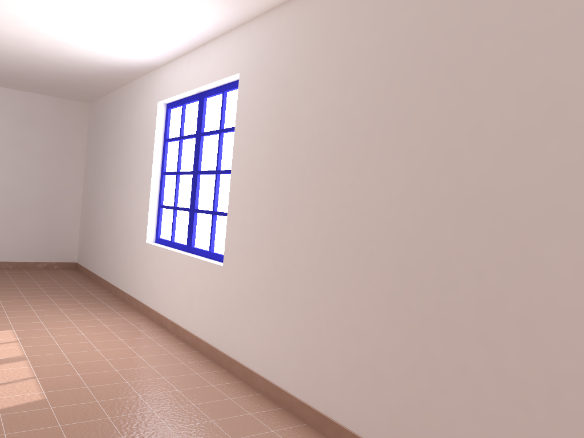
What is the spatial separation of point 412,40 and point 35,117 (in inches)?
254

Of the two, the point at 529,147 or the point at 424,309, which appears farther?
the point at 424,309

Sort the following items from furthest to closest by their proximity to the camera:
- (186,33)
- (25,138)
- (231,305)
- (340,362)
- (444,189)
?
(25,138), (186,33), (231,305), (340,362), (444,189)

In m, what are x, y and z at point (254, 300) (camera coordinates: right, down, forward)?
(-0.25, 0.54, 3.36)

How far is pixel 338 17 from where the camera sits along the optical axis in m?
2.81

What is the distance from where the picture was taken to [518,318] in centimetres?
184

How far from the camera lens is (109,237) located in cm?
626

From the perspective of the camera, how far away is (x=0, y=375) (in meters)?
3.10

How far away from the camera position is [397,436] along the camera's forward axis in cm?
227

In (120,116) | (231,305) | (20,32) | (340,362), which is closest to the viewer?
(340,362)

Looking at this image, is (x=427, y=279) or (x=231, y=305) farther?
(x=231, y=305)

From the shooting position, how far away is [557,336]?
5.64ft

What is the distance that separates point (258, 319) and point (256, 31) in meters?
1.99

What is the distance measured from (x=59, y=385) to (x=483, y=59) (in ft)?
9.48

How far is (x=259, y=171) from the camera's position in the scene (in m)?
3.40

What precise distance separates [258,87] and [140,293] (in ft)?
8.99

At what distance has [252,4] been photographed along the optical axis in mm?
3337

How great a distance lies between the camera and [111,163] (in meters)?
6.40

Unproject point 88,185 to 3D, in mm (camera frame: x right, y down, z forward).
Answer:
(-2943, -491, 7321)

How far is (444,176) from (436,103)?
0.33 metres

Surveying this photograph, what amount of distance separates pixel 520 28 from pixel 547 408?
1374mm

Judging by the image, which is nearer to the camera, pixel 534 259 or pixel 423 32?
pixel 534 259

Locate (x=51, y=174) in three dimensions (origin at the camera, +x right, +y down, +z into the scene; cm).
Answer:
(-350, -65, 735)
